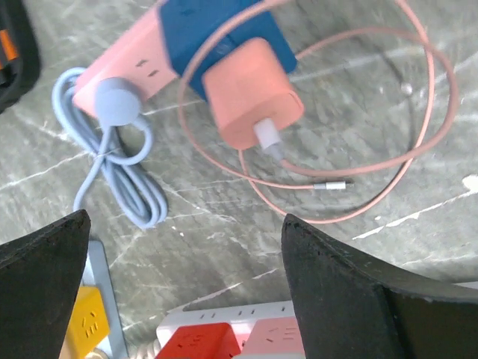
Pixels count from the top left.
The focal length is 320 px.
If the pink power strip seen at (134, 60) were pushed sideways toward the image's middle, would it go left or right? Right.
If air were blown at the pink power strip from the photo's middle outward, which way would the pink power strip be pushed, left or right? Left.
